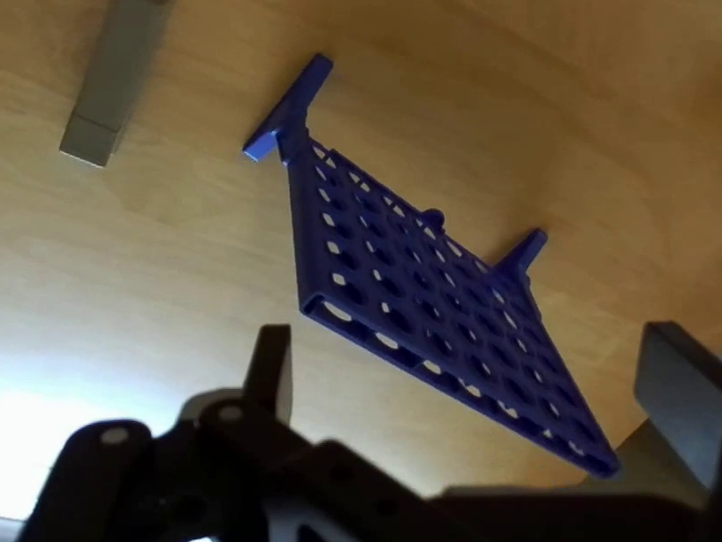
Operator: Depth to the surface at 613,32, please.
A. 50.1 centimeters
B. 100.1 centimeters
C. 399.4 centimeters
D. 200.0 centimeters
Robot: A
Operator: Which is the more distant of the surface at 241,287 and the surface at 273,129?
A. the surface at 273,129
B. the surface at 241,287
Robot: B
Operator: Camera-wise, the surface at 570,14 or the surface at 114,275, which is closer?
A. the surface at 114,275
B. the surface at 570,14
Robot: B
Operator: 100 centimeters: is the surface at 459,128 farther than that from the camera?
A. No
B. Yes
Robot: A
Operator: What's the length of the vector from the surface at 241,287 to the surface at 273,129?
A. 10.1 centimeters
B. 19.3 centimeters
Robot: B
Operator: Checking: how far is the surface at 639,162 from my camera right now?
A. 29.1 centimeters
B. 7.5 centimeters
C. 57.3 centimeters
D. 14.7 centimeters
Robot: C
Operator: I'm wondering how far the surface at 613,32 is from the surface at 114,275.
A. 177.9 centimeters
B. 90.9 centimeters
C. 46.5 centimeters
D. 348.2 centimeters
Robot: C
